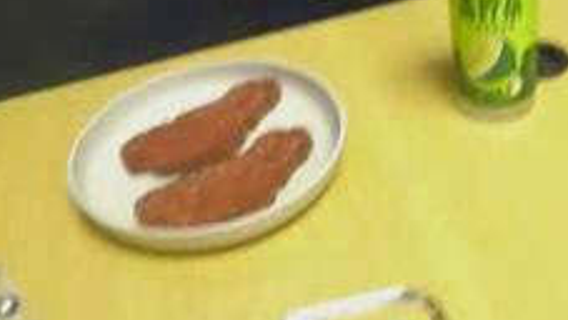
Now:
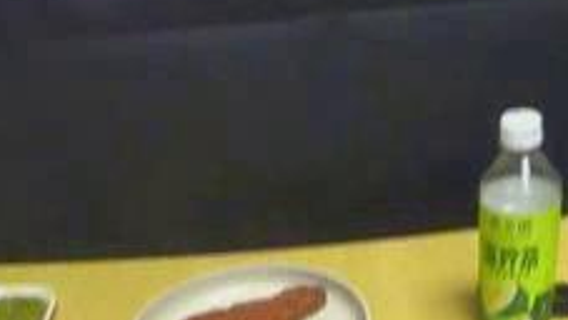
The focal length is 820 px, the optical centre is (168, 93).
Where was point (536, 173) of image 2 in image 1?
out of view
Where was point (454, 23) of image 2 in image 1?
out of view
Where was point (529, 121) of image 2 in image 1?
out of view
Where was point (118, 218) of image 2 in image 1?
[20, 55]
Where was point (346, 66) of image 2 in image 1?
out of view
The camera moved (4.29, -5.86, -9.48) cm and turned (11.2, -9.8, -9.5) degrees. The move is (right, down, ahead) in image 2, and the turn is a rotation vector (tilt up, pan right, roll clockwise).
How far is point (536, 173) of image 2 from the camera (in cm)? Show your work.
Same point in image 1: out of view, so can't triangulate
Estimated depth ≈ 53.5 cm
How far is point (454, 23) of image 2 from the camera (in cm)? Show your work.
Same point in image 1: out of view, so can't triangulate
Estimated depth ≈ 83.1 cm
